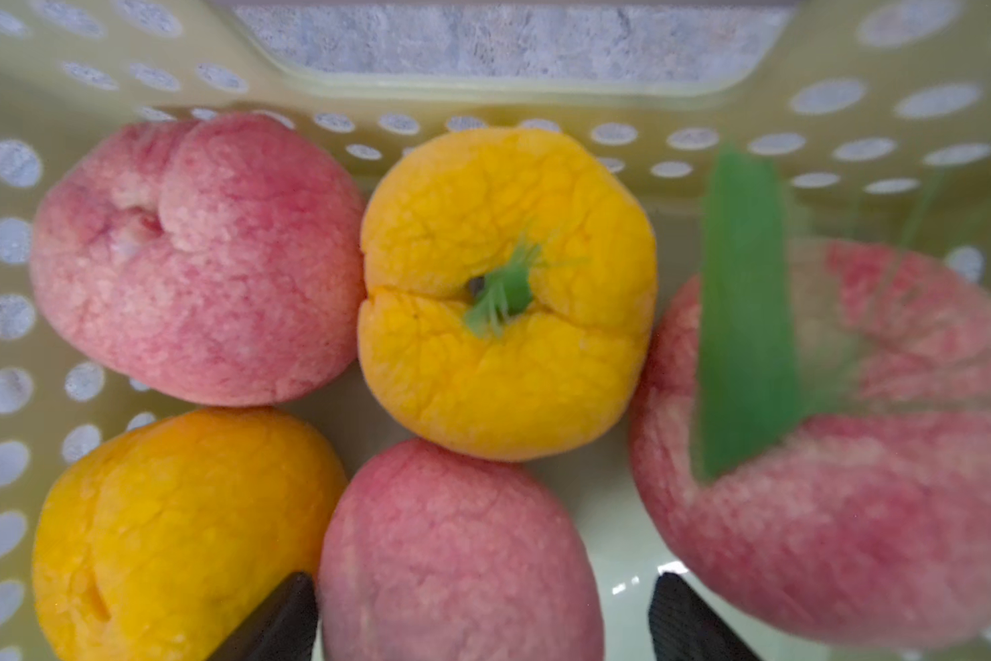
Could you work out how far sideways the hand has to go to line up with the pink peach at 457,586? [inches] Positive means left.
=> +0.2
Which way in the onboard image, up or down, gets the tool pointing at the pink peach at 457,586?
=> up
